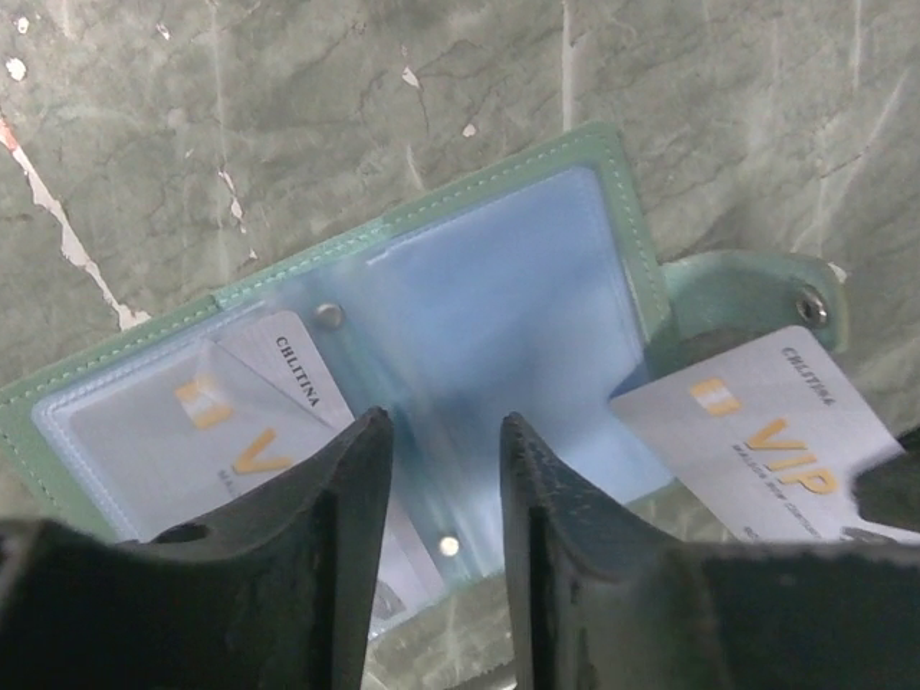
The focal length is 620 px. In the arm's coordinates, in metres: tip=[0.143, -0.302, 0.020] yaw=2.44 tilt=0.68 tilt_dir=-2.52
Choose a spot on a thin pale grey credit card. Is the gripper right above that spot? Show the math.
Thin pale grey credit card: at (761, 427)
Where the gripper would land: (438, 408)
Error right in the picture ≈ 0.076 m
Error up in the picture ≈ -0.001 m
Picture right, in the arm's axes = (cos(yaw), sin(yaw)) = (cos(2.44), sin(2.44)) = (-0.764, 0.645)
Picture up, in the arm's axes = (-sin(yaw), cos(yaw)) = (-0.645, -0.764)
Move = error right · picture right + error up · picture up = 0.076 · (-0.764, 0.645) + (-0.001) · (-0.645, -0.764) = (-0.057, 0.050) m
Target = tip + move = (0.143, -0.302) + (-0.057, 0.050) = (0.086, -0.252) m
Length of the move = √((-0.057)² + 0.050²) = 0.076 m
Lined up (within 0.02 m)? 0.076 ≥ 0.02, so no
